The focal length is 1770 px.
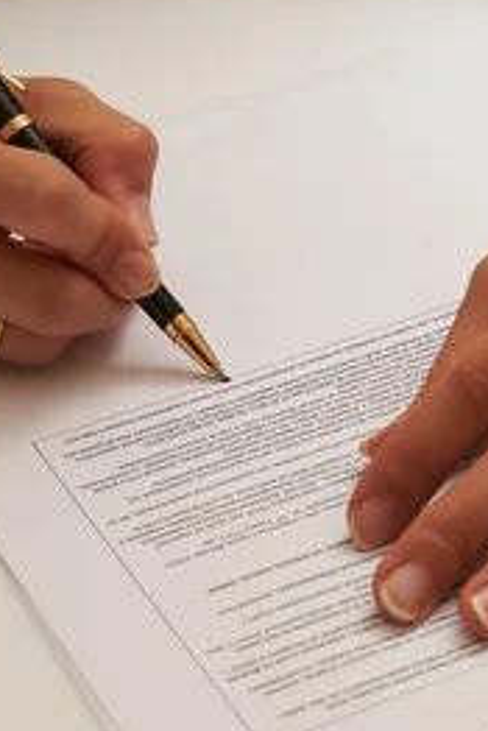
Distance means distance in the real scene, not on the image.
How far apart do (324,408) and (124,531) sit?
87mm

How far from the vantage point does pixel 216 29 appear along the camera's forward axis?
856mm

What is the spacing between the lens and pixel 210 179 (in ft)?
2.42

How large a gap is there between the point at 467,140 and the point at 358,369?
0.17 metres

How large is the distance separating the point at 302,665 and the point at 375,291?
7.6 inches

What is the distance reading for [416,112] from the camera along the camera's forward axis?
77cm

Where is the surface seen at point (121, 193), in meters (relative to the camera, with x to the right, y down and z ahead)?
(-0.05, -0.07, 0.67)

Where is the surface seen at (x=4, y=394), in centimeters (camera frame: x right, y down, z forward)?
(-8, 1, 63)

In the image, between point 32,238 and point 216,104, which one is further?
point 216,104

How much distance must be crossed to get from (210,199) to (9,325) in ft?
0.42

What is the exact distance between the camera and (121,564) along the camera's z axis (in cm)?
55

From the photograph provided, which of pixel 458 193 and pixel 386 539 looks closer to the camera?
pixel 386 539

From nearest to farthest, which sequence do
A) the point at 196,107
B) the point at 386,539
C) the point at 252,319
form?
the point at 386,539, the point at 252,319, the point at 196,107

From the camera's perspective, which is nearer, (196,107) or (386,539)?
(386,539)

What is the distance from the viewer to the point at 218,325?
65cm

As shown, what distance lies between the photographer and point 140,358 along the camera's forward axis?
642mm

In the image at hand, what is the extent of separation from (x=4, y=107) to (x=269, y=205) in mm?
118

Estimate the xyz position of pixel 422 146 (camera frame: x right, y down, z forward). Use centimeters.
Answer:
(8, -9, 75)

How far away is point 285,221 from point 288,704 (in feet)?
0.85

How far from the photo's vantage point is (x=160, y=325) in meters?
0.63

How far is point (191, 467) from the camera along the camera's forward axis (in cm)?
58

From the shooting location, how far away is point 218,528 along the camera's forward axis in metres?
0.56

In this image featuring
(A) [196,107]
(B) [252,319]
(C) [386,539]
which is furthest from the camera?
(A) [196,107]
